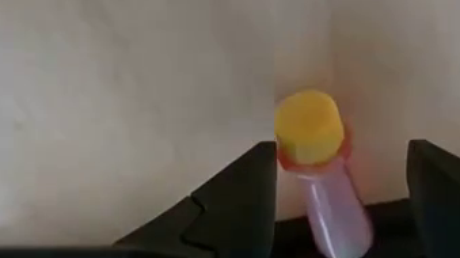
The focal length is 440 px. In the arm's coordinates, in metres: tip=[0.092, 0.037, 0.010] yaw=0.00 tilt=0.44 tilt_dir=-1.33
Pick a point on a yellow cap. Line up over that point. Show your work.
Yellow cap: at (310, 125)
Going straight down, the gripper lands at: (337, 144)
Offset right in the picture ≈ -0.007 m
Offset up in the picture ≈ 0.006 m
Picture right, in the arm's axes = (cos(yaw), sin(yaw)) = (cos(0.00), sin(0.00)) = (1.000, 0.000)
Picture up, in the arm's axes = (-sin(yaw), cos(yaw)) = (0.000, 1.000)
Move = offset right × picture right + offset up × picture up = -0.007 × (1.000, 0.000) + 0.006 × (0.000, 1.000) = (-0.007, 0.006) m
Goal = tip + move = (0.092, 0.037) + (-0.007, 0.006) = (0.085, 0.043) m
Length of the move = √((-0.007)² + 0.006²) = 0.009 m
Lined up before the move (within 0.02 m)? 0.009 < 0.02, so yes
